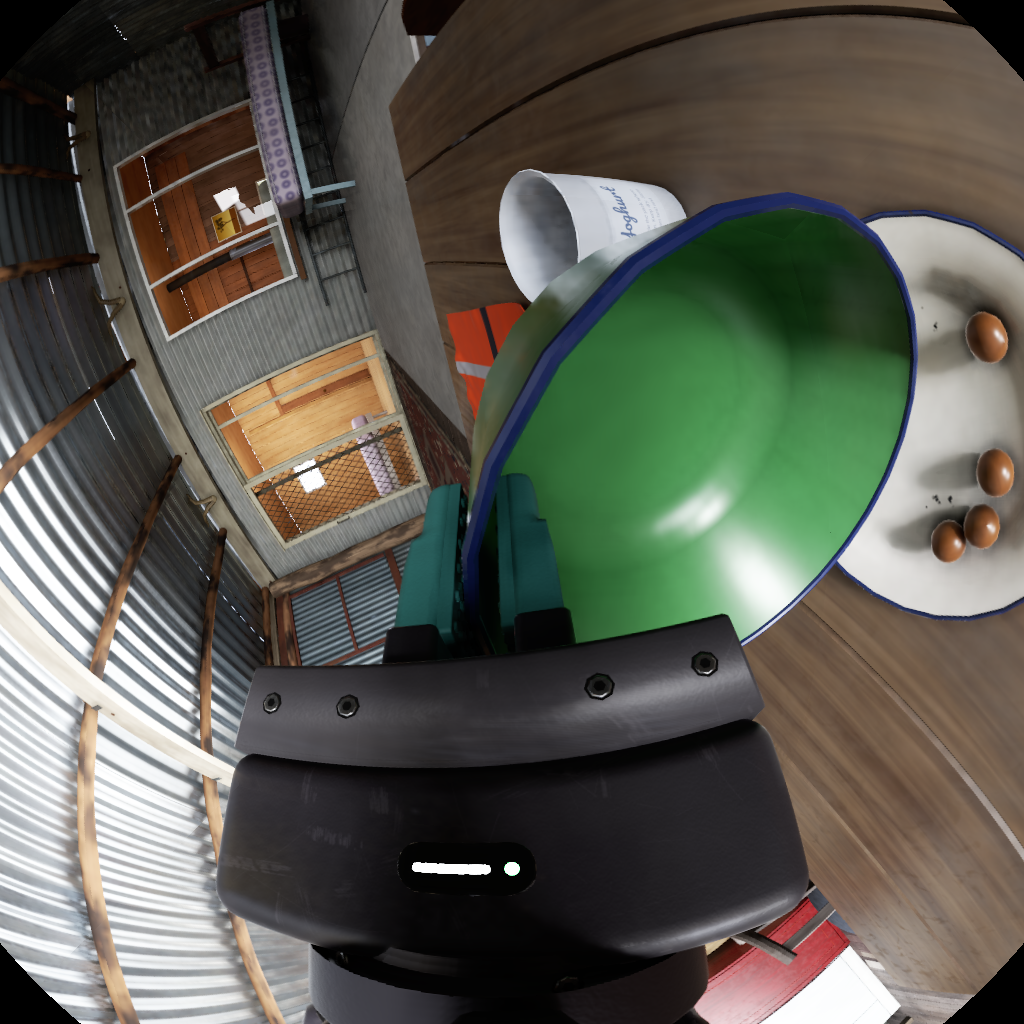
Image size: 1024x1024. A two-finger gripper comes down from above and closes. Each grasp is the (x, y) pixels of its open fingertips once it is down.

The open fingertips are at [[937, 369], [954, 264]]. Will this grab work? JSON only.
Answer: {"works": false, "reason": "misses"}

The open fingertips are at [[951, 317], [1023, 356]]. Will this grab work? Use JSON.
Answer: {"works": true}

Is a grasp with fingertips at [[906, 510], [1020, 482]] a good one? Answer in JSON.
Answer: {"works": false, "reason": "slips"}

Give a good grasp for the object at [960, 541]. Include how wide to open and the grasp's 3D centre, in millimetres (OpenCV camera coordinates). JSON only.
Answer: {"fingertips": [[953, 491], [979, 555]], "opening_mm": 43, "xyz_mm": [259, 7, 122]}

